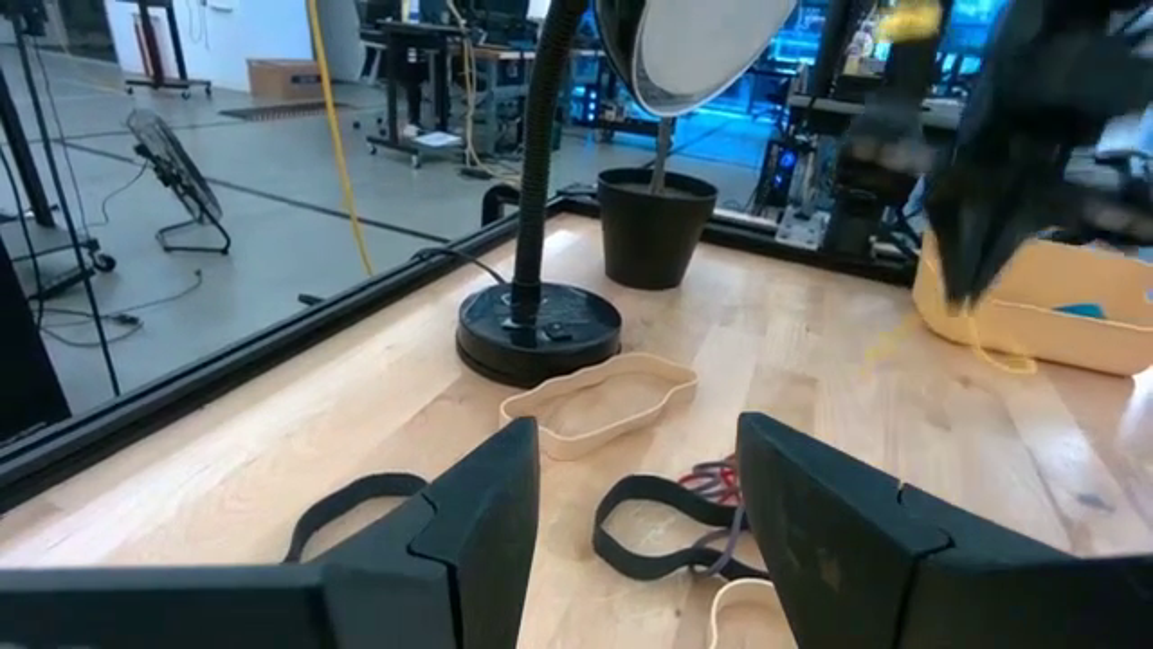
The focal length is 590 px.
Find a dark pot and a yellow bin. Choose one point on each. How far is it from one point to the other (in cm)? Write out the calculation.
Dark pot: pixel (651, 222), depth ≈ 53.8 cm
Yellow bin: pixel (1058, 276), depth ≈ 58.7 cm
Offset in the image plane ≈ 42.3 cm
Depth offset = 58.7 − 53.8 = 4.9 cm
Straight-line distance = √(offset in the image plane² + depth offset²) = √(42.3² + 4.9²) = 42.6 cm
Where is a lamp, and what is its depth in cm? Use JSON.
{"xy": [537, 332], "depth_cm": 42.0}
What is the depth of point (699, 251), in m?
0.706
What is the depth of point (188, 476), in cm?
29.8
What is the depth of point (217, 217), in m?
2.739
